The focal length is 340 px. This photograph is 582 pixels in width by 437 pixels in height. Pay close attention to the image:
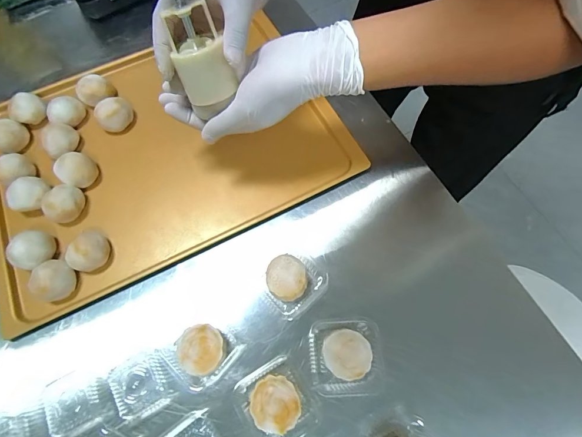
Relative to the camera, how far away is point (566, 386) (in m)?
1.20

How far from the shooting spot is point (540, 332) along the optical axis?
4.353 feet

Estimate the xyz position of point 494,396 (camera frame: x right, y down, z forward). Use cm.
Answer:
(70.6, 61.7, 125.1)

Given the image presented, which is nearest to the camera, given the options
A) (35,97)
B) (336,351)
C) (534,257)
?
(336,351)

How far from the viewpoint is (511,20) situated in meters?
0.27

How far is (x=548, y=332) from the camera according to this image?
4.281 feet

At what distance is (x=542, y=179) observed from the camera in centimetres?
143.0

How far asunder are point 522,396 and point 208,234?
1.35m

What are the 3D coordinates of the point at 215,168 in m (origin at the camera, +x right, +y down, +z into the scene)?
(-0.094, -0.062, 0.408)

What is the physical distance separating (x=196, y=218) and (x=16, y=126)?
266 millimetres

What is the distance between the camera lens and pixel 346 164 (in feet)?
1.33

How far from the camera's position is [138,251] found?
37.3 cm

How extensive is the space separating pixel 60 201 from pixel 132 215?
7.4 centimetres

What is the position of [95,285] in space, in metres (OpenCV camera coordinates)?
(-0.210, 0.071, 0.355)

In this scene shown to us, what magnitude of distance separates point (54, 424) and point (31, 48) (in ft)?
1.72

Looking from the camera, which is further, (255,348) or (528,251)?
(528,251)

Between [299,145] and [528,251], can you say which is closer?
[299,145]

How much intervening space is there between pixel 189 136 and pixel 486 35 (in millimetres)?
331

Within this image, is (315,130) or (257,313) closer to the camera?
(257,313)

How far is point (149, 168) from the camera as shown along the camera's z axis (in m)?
0.42

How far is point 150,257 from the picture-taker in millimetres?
370

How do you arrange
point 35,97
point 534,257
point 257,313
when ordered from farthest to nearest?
point 534,257 → point 35,97 → point 257,313

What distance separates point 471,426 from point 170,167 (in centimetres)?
136.4
